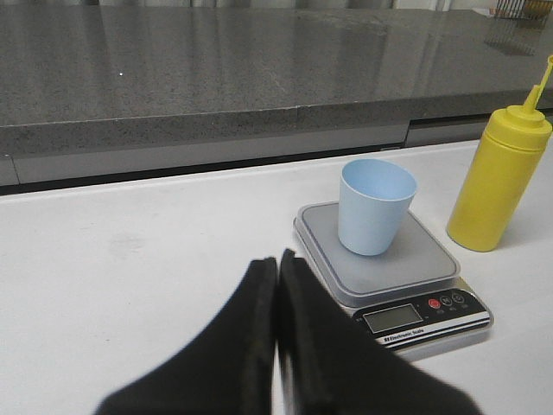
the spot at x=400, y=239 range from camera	47.6 cm
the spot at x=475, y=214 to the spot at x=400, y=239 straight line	10.0 cm
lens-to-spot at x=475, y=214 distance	49.8 cm
